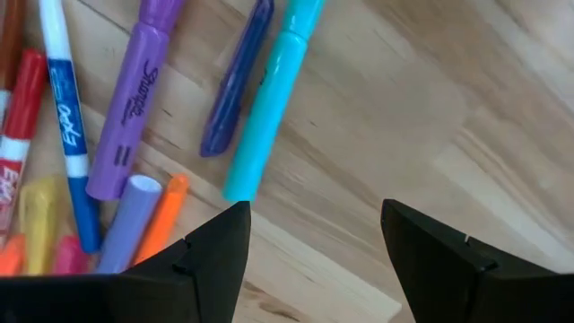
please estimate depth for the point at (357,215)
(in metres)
0.184

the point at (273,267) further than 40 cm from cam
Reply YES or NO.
NO

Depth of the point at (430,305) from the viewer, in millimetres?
76

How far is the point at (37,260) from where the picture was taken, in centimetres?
16.8

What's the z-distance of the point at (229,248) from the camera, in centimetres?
8.0

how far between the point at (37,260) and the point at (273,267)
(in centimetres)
13.9

